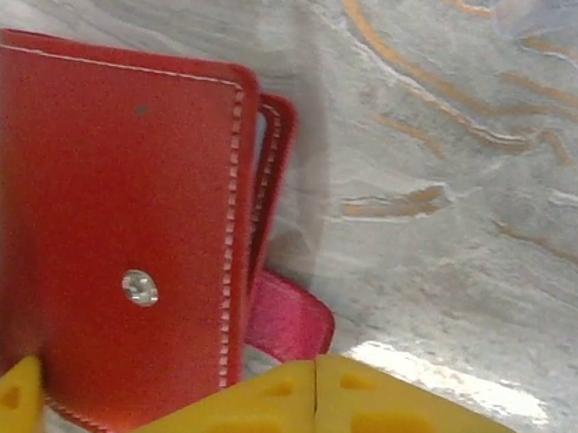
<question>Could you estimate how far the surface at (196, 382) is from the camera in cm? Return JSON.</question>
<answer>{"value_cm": 12.3}</answer>
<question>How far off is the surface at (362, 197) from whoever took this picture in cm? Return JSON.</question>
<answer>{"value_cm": 12.3}</answer>
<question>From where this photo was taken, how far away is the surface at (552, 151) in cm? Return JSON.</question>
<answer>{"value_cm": 10.8}</answer>
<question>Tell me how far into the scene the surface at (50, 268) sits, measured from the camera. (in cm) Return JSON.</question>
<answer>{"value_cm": 13.4}</answer>
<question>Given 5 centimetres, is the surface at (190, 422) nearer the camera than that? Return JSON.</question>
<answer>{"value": false}</answer>
